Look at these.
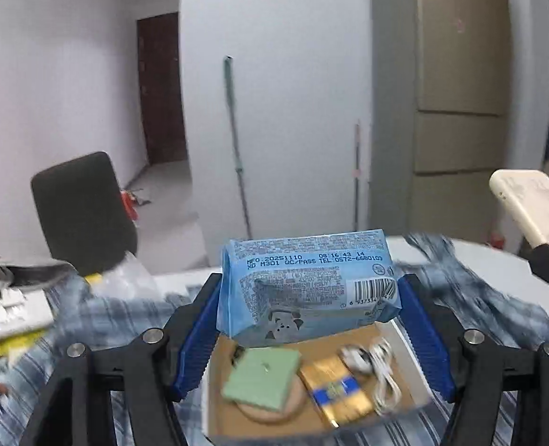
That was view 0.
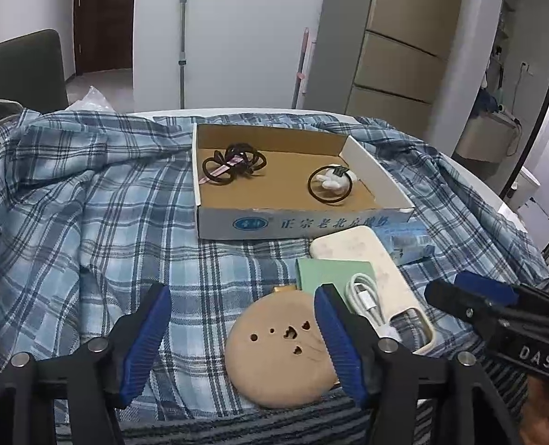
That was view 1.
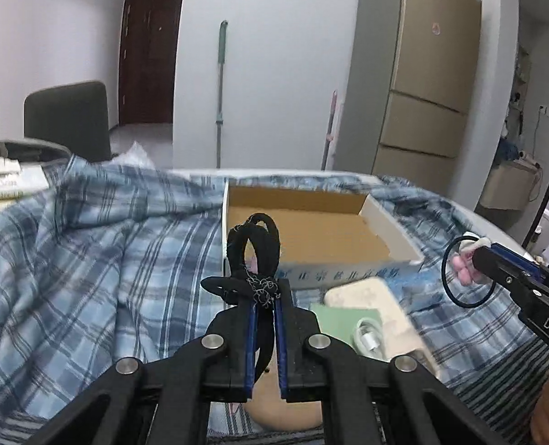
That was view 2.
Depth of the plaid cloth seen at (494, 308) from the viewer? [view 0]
From where the picture was taken, the plaid cloth seen at (494, 308) is about 32.2 cm away.
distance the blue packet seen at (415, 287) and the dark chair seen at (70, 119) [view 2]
The blue packet seen at (415, 287) and the dark chair seen at (70, 119) sit about 110.9 cm from each other.
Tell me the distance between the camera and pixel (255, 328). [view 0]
From the lens, pixel (255, 328) is about 10.7 cm away.
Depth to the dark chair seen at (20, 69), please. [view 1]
Relative to the camera, the dark chair seen at (20, 69) sits at a depth of 54.2 cm.
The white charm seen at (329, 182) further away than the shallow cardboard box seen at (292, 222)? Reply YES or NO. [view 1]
YES
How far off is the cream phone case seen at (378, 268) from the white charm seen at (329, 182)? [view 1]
Measured point to point, the white charm seen at (329, 182) and the cream phone case seen at (378, 268) are 13.3 cm apart.
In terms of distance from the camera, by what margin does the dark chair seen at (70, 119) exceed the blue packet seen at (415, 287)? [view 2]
The depth offset of the dark chair seen at (70, 119) relative to the blue packet seen at (415, 287) is 47.8 cm.
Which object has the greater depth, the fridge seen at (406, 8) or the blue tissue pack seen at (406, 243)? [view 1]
Measured from the camera, the farther of the fridge seen at (406, 8) and the blue tissue pack seen at (406, 243) is the fridge.
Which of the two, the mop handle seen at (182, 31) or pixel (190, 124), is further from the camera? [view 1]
As for the mop handle seen at (182, 31) and pixel (190, 124), the farther away is the mop handle seen at (182, 31).
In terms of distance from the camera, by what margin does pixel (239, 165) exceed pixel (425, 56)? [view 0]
The extra depth of pixel (239, 165) over pixel (425, 56) is 61.8 cm.
